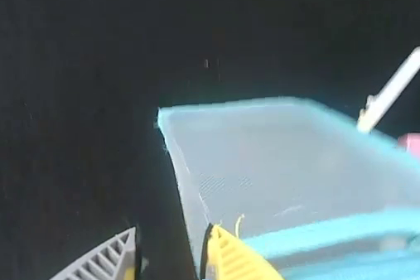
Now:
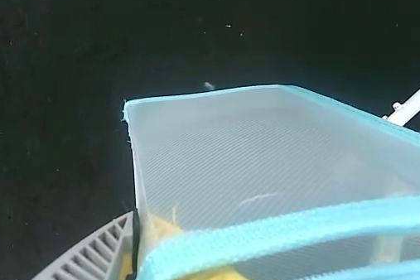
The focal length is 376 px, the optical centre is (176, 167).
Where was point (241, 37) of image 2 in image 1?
[218, 62]
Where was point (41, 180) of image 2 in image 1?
[65, 209]
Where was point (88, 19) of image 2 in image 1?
[89, 69]
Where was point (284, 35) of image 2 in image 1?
[255, 54]
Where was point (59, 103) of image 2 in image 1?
[73, 141]
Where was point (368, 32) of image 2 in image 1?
[327, 39]
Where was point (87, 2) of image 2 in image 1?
[86, 56]
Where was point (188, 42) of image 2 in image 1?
[174, 74]
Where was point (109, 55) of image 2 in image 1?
[110, 95]
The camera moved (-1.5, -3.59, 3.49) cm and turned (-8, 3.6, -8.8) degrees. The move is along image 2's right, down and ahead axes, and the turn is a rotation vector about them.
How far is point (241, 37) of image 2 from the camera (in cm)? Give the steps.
Same point in image 1: (218, 62)
Lens distortion: small
With the camera's turn undone = (218, 62) rotated by (8, -3.6, 8.8) degrees = (216, 10)
Shift in y = 10 - 37 = -27 px
Pixels from centre = 10 - 167 = -157 px
Depth = (focal length * move down - pixels from centre * move ahead) / shift = (376 * (-3.59) - (-157) * 3.49) / (-27) = (-1349.84 - (-547.93)) / (-27) = -801.91 / (-27) = 29.7 cm
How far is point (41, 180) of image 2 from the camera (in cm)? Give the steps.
Same point in image 1: (65, 209)
Lens distortion: small
With the camera's turn undone = (65, 209) rotated by (8, -3.6, 8.8) degrees = (38, 137)
Shift in y = 137 - 180 = -43 px
Pixels from centre = 137 - 167 = -30 px
Depth = (focal length * move down - pixels from centre * move ahead) / shift = (376 * (-3.59) - (-30) * 3.49) / (-43) = (-1349.84 - (-104.7)) / (-43) = -1245.14 / (-43) = 29.0 cm
